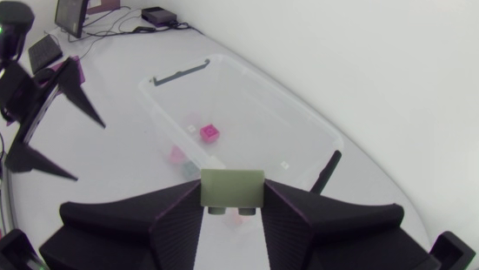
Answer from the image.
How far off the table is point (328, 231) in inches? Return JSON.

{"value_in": 12}

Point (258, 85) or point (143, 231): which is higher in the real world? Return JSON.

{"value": "point (143, 231)"}

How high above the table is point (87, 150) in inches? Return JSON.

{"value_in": 0}

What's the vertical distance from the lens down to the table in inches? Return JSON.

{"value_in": 14}

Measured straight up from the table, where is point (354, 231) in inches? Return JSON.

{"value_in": 12}

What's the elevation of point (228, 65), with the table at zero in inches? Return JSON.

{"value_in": 6}

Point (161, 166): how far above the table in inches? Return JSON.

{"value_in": 0}

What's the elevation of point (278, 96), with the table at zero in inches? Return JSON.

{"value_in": 7}

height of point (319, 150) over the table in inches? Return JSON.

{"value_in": 5}

